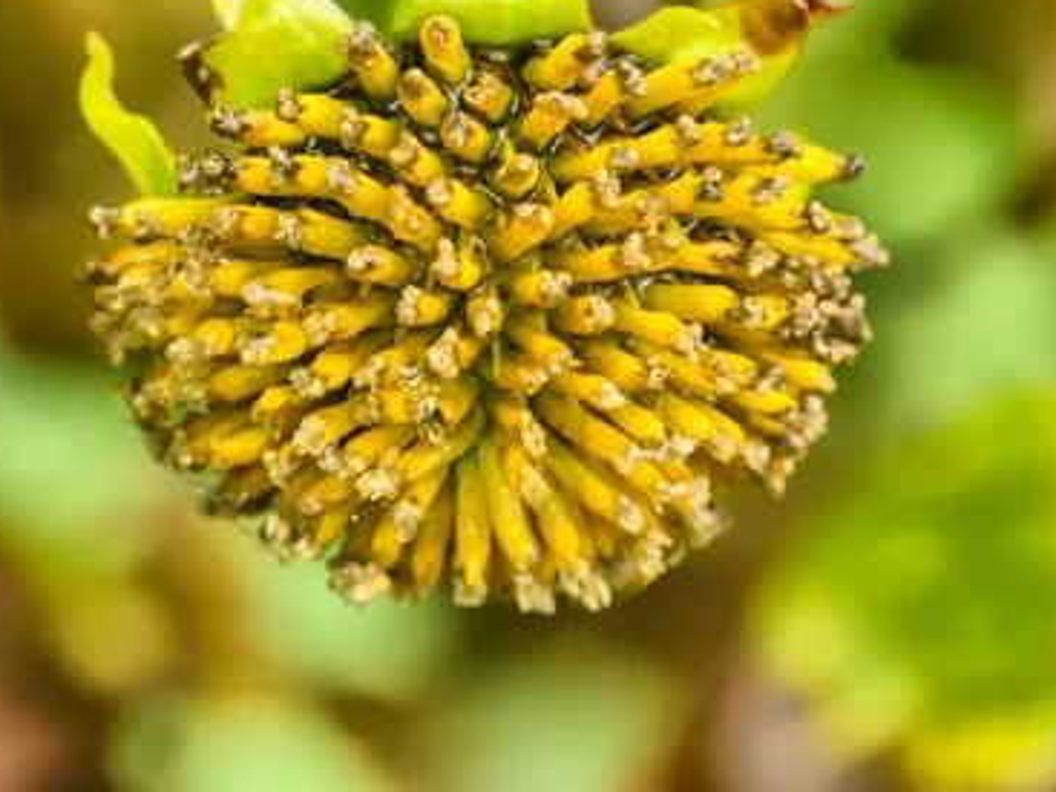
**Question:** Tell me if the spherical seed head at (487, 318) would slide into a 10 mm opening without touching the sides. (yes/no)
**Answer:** no

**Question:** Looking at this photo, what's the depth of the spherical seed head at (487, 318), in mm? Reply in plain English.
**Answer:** The depth of the spherical seed head at (487, 318) is 86 mm.

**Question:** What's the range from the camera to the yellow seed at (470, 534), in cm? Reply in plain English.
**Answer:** From the lens, the yellow seed at (470, 534) is about 8.9 cm away.

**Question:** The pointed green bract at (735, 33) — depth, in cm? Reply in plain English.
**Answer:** In camera coordinates, the pointed green bract at (735, 33) has a depth of 8.9 cm.

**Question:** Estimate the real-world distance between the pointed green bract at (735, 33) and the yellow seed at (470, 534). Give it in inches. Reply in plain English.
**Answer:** A straight line from the pointed green bract at (735, 33) to the yellow seed at (470, 534) would be 0.7 in long.

